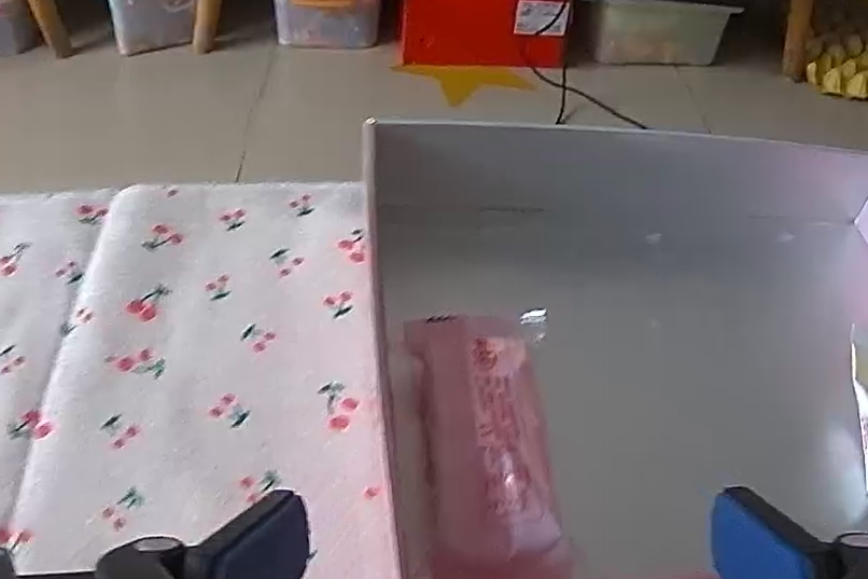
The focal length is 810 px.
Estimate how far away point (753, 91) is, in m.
1.131
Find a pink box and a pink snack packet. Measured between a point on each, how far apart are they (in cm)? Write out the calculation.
Pink box: pixel (691, 279), depth ≈ 33.8 cm
Pink snack packet: pixel (494, 504), depth ≈ 21.6 cm
Difference across the image ≈ 10.6 cm
Depth difference = 33.8 − 21.6 = 12.2 cm
Distance = √(difference across the image² + depth difference²) = √(10.6² + 12.2²) = 16.2 cm
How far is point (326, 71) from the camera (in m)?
1.026
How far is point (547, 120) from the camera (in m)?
1.005
